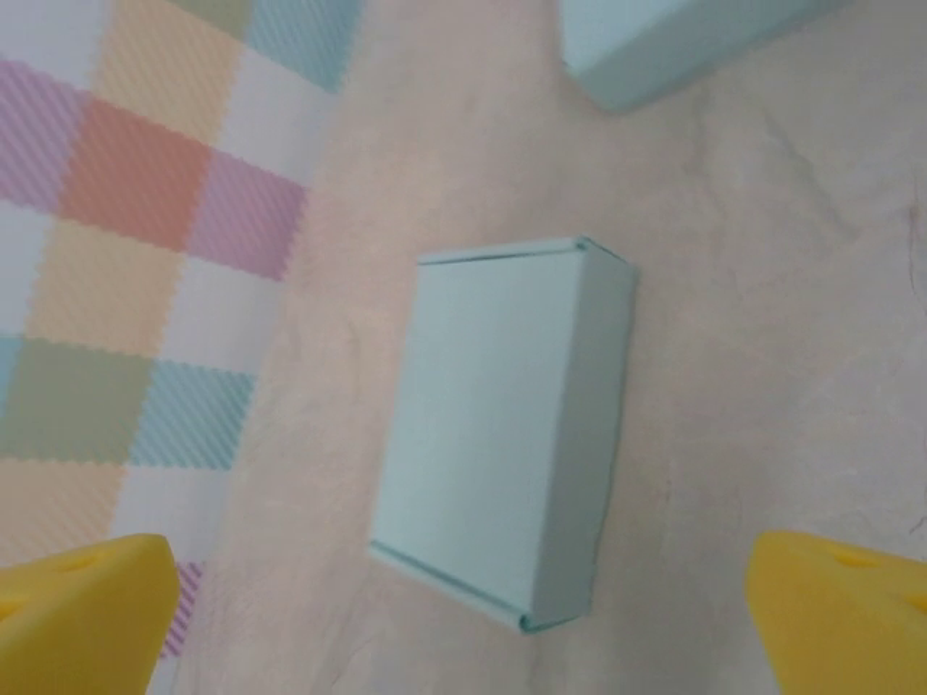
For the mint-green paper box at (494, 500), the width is 10.6 cm.
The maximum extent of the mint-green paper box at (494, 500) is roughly 15.0 cm.
